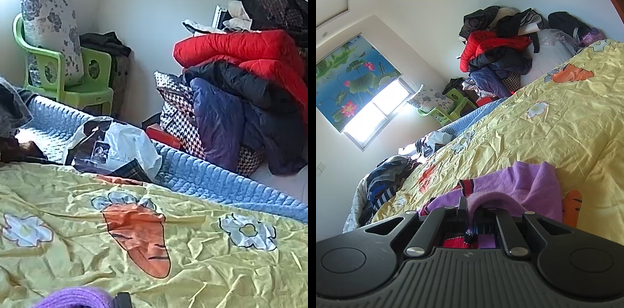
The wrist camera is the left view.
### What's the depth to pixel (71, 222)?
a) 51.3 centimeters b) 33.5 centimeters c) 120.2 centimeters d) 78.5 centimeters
a

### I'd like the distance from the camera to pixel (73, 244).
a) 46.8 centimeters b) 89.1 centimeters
a

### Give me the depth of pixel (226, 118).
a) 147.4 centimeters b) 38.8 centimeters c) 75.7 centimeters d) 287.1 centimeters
a

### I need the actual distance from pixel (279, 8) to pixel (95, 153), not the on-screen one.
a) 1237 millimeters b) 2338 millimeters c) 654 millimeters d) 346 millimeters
a

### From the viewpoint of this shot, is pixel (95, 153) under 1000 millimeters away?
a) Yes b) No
a

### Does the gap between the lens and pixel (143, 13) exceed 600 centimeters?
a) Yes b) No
b

